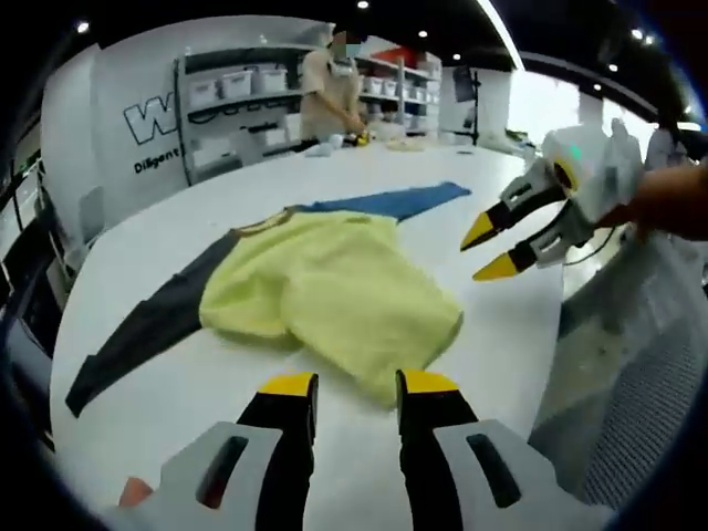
Prompt: Which is nearer to us in this shot, the spot at x=247, y=80 or the spot at x=412, y=148?
Response: The spot at x=412, y=148

Prompt: What distance is the spot at x=519, y=121 from the camera at? (in m)
Response: About 3.41 m

Prompt: distance from camera to the spot at x=373, y=173? (in m)
Response: About 0.68 m

Prompt: the camera and the spot at x=511, y=358 less than 0.3 m apart? Reply YES or NO.
Response: YES

Prompt: Along the viewing direction, how far away is the spot at x=233, y=136? (in m)
Response: About 1.43 m

Prompt: Less than 2 m from the camera: is that where the spot at x=496, y=104 is? Reply YES or NO.
Response: NO

